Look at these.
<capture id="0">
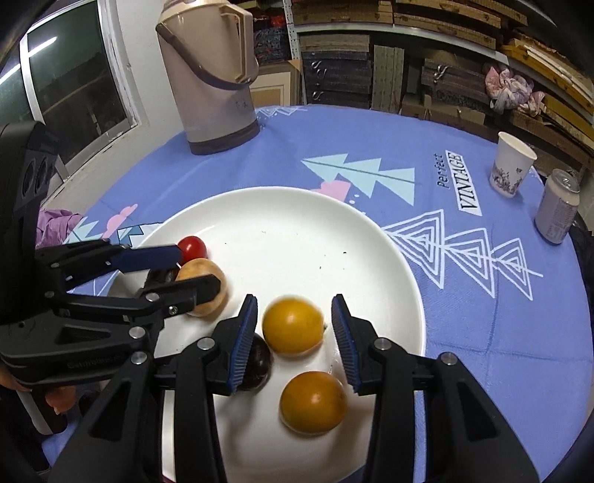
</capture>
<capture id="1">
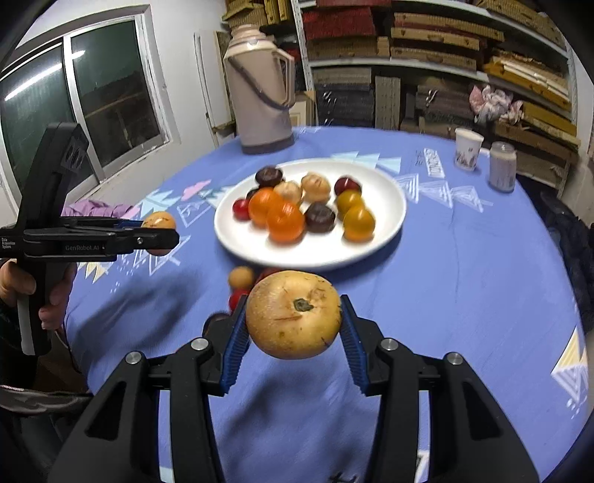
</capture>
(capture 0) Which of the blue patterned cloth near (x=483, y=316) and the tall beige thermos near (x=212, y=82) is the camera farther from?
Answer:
Between the blue patterned cloth near (x=483, y=316) and the tall beige thermos near (x=212, y=82), the greater distance from the camera belongs to the tall beige thermos.
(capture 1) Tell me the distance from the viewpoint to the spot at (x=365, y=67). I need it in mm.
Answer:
The range from the camera to the spot at (x=365, y=67) is 1042mm.
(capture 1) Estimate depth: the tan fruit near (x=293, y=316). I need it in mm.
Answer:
The distance between the lens and the tan fruit near (x=293, y=316) is 96mm.
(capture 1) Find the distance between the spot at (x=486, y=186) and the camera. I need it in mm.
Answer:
The distance between the lens and the spot at (x=486, y=186) is 333mm.
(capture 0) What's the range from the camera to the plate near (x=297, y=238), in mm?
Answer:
The plate near (x=297, y=238) lies at roughly 209mm from the camera.
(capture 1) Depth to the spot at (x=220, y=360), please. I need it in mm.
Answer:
The z-distance from the camera to the spot at (x=220, y=360) is 72mm.
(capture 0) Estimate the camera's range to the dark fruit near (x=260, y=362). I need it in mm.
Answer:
From the look of it, the dark fruit near (x=260, y=362) is 123mm from the camera.
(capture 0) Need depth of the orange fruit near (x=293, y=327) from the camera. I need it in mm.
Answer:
The orange fruit near (x=293, y=327) appears at a camera distance of 121mm.
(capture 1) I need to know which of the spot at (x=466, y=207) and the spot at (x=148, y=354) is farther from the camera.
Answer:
Out of the spot at (x=466, y=207) and the spot at (x=148, y=354), the one further from the camera is the spot at (x=466, y=207).
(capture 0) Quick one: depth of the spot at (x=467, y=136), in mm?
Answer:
The z-distance from the camera to the spot at (x=467, y=136) is 358mm.
